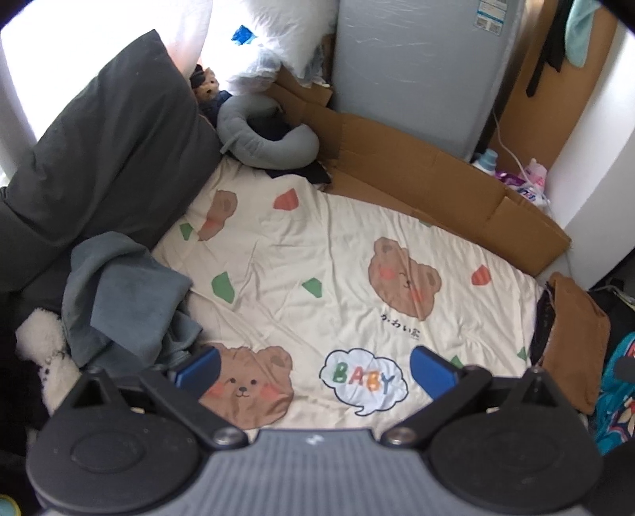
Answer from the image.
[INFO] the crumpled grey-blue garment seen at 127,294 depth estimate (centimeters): 50.1
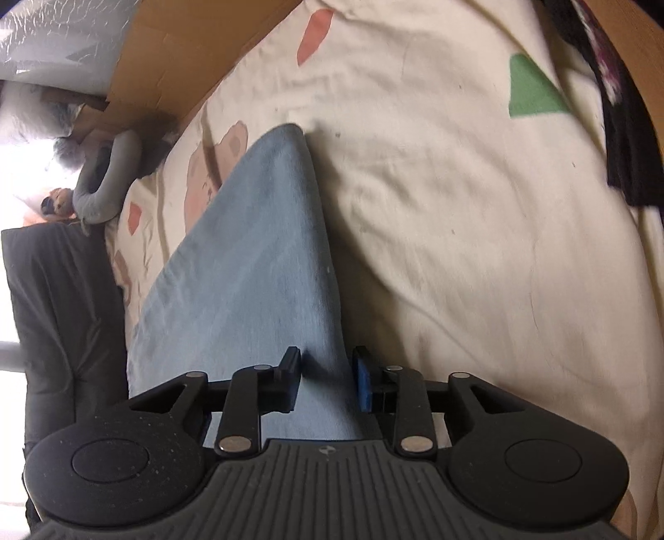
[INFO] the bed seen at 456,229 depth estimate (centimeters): 13.2
